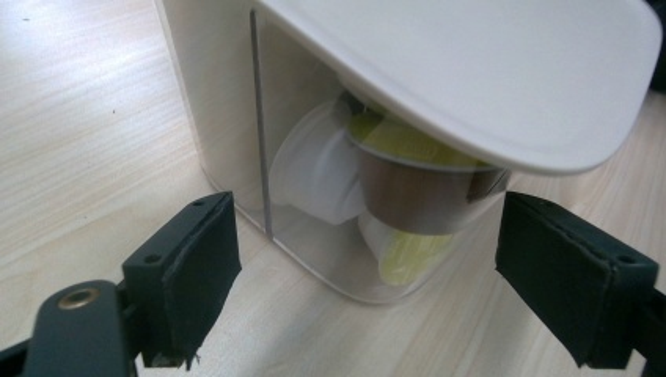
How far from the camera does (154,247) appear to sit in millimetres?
68

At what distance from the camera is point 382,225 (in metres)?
0.14

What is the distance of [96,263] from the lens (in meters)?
0.15

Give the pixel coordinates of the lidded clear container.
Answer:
[330,236]

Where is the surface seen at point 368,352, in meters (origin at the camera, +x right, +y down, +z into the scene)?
(0.015, 0.071, 0.147)

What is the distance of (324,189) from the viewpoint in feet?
0.43

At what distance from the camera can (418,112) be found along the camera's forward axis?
2.87 inches

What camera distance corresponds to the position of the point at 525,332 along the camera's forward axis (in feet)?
0.53

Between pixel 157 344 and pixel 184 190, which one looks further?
pixel 184 190

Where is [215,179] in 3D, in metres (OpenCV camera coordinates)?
(-0.062, -0.005, 0.179)

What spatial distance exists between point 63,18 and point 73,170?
0.572ft

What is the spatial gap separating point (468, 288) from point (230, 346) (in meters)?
0.12

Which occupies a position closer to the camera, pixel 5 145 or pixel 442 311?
pixel 442 311

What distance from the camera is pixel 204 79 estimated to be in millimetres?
124

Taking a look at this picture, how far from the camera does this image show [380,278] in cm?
16.4

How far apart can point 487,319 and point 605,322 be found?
0.365 ft

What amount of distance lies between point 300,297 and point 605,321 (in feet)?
0.39

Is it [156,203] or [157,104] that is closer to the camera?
[156,203]
